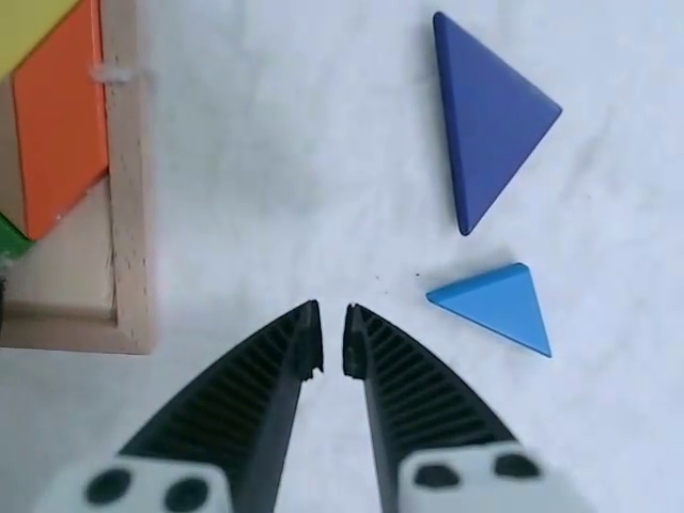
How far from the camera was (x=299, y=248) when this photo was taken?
162mm

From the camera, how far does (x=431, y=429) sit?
0.290ft

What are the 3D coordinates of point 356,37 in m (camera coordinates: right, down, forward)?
(0.001, -0.067, 0.147)

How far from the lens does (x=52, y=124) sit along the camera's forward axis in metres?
0.140

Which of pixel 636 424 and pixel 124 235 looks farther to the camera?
pixel 636 424

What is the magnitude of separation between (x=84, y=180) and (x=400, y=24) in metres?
0.106

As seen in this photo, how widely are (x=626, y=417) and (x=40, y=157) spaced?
0.705 feet

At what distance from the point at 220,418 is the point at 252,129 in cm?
9.5

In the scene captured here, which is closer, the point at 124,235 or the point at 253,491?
the point at 253,491

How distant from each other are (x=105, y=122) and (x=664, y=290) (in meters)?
0.189

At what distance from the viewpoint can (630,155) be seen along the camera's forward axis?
157mm

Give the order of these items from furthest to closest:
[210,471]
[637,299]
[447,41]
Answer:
[637,299] → [447,41] → [210,471]

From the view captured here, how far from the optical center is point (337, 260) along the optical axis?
0.163 meters

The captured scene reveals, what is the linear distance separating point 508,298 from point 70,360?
15.3cm

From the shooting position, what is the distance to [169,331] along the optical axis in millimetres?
168

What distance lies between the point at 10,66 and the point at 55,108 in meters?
0.017

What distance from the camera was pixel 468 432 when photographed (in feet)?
0.286

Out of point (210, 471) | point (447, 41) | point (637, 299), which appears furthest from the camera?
point (637, 299)

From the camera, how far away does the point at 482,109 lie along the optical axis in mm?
146

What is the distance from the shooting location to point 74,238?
0.511 feet

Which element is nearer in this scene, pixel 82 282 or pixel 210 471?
pixel 210 471

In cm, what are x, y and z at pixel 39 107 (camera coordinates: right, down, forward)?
(-9.0, -4.3, 13.9)

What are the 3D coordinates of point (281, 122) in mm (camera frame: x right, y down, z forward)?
(-22, -43, 153)
